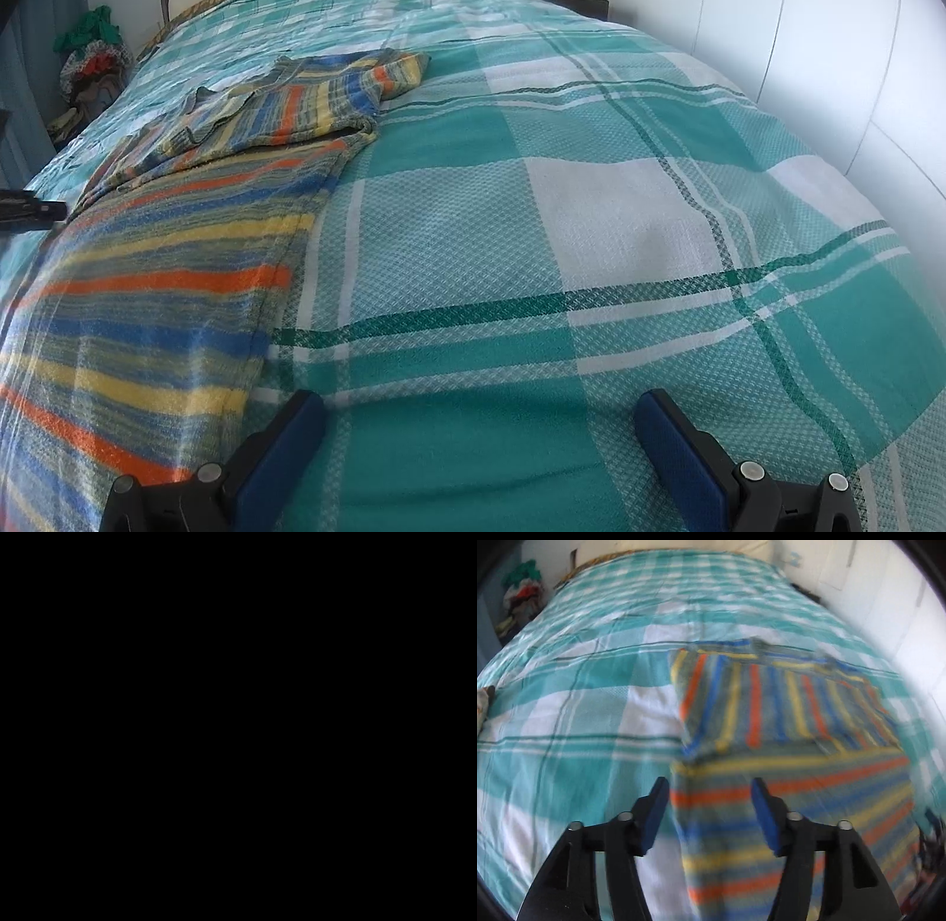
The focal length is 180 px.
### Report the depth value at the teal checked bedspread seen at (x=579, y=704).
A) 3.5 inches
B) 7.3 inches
B)

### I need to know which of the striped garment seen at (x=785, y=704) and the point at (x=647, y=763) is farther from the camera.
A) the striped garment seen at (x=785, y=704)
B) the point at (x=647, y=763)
A)

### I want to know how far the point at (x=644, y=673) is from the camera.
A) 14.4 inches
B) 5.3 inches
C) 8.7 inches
C)

